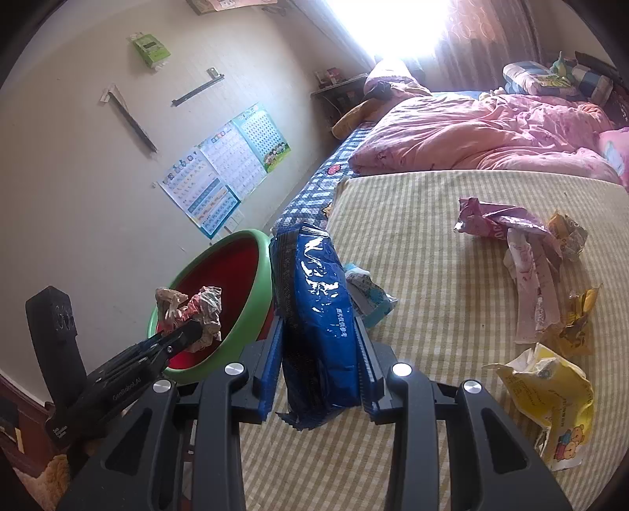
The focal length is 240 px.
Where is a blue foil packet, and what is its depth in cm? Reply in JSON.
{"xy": [319, 348], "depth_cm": 9.3}
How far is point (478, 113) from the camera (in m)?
0.74
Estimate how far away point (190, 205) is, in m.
1.46
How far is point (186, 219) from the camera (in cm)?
145.8
